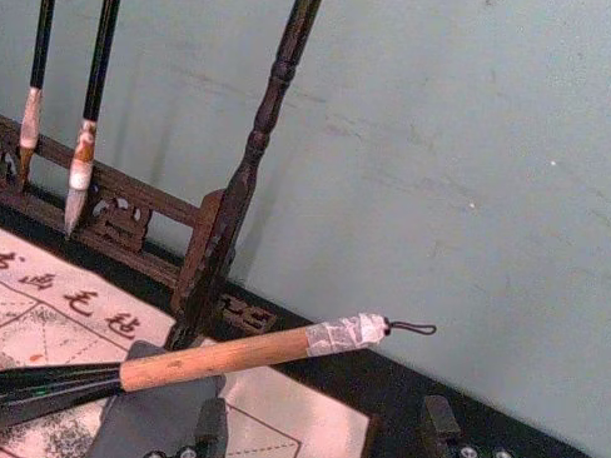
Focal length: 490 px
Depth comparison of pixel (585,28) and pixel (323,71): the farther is pixel (323,71).
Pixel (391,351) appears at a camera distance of four hundred forty-four millimetres.
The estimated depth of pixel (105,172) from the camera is three hundred nineteen millimetres.
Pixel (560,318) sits three hundred ninety-six millimetres from the camera.
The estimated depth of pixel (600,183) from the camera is three hundred fifty-nine millimetres.
